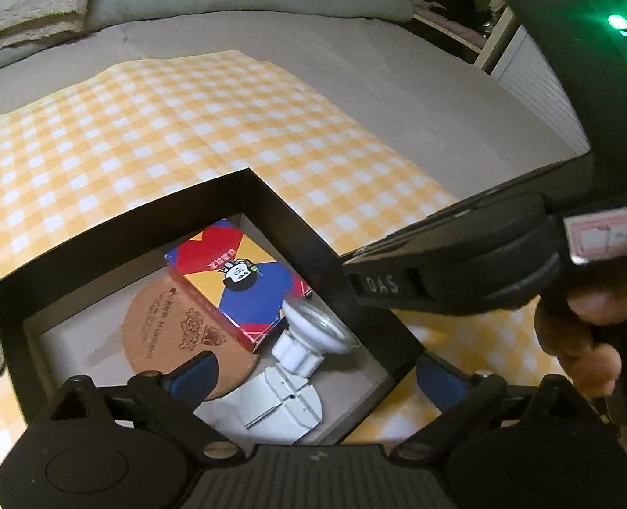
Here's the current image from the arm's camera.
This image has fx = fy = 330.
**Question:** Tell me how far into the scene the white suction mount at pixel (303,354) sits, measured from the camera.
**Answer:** Roughly 18.3 centimetres from the viewpoint.

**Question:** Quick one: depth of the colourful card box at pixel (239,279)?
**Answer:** About 21.3 centimetres.

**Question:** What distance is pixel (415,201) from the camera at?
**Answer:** I'd estimate 37.9 centimetres.

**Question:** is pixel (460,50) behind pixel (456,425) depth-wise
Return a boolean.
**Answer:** true

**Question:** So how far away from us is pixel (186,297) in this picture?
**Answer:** Somewhere near 21.4 centimetres.

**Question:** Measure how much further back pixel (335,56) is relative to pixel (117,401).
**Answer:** Around 58.6 centimetres deeper.

